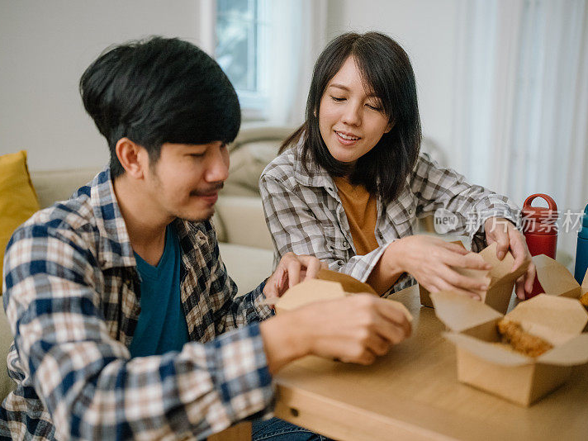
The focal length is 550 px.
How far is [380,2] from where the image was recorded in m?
4.02

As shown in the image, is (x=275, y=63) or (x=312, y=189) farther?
(x=275, y=63)

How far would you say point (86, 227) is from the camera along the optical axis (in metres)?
0.84

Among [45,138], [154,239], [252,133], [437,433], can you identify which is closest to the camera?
[437,433]

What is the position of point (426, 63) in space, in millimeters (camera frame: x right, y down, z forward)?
(920, -1093, 3843)

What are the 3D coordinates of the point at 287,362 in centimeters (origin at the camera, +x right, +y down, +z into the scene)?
(-1, 17, 66)

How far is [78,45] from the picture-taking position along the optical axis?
2479 mm

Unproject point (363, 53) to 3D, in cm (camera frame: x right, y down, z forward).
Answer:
(18, -42, 139)

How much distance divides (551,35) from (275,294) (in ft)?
9.71

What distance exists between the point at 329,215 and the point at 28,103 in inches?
62.5

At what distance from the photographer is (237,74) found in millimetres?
3747

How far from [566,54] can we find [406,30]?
1.10 m

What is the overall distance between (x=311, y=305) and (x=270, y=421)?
59 cm

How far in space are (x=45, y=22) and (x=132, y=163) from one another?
1.83m

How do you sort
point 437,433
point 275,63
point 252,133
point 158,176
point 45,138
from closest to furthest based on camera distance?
1. point 437,433
2. point 158,176
3. point 45,138
4. point 252,133
5. point 275,63

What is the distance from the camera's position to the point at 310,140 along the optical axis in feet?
4.86

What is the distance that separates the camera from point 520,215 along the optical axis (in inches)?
57.5

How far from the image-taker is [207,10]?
3.12 metres

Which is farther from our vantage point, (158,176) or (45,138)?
(45,138)

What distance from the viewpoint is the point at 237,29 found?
3.66 meters

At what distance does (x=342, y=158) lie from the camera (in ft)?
4.67

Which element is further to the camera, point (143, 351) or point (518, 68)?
point (518, 68)

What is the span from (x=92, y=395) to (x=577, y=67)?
3382 millimetres
